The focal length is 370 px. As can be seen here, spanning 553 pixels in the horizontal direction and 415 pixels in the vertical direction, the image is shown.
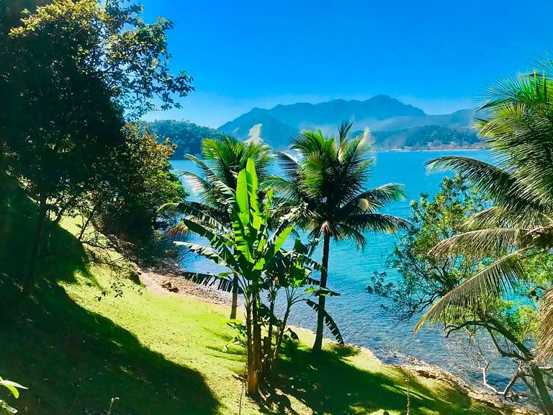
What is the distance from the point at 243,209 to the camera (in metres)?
8.95

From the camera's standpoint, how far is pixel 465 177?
9.20 meters

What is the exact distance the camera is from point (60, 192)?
8664 millimetres

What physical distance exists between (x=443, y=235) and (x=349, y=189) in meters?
3.93

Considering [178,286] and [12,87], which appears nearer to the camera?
[12,87]

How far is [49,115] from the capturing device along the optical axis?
27.0 ft

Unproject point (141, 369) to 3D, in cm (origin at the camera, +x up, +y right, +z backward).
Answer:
(-384, -319, -875)

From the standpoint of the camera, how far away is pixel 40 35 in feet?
25.1

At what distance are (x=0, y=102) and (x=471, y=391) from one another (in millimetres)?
17563

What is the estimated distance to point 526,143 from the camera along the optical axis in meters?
6.84

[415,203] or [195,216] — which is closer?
[195,216]

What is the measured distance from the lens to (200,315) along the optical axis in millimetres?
17969

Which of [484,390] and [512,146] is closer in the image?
[512,146]

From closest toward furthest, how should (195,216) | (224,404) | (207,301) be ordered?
(224,404) → (195,216) → (207,301)

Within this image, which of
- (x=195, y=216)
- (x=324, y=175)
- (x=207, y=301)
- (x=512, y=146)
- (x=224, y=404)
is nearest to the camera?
(x=512, y=146)

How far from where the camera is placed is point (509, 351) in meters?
14.5

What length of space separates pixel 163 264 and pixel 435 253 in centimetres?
2586

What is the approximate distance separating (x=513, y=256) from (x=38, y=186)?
1017cm

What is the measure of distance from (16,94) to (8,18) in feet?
6.21

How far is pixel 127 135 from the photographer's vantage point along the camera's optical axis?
9.71 m

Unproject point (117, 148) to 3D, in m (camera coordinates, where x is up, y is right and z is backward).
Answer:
(1.45, -3.91, -9.11)

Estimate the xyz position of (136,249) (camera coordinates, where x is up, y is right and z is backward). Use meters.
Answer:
(-1.22, -4.05, -10.70)

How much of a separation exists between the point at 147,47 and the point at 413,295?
14557 millimetres
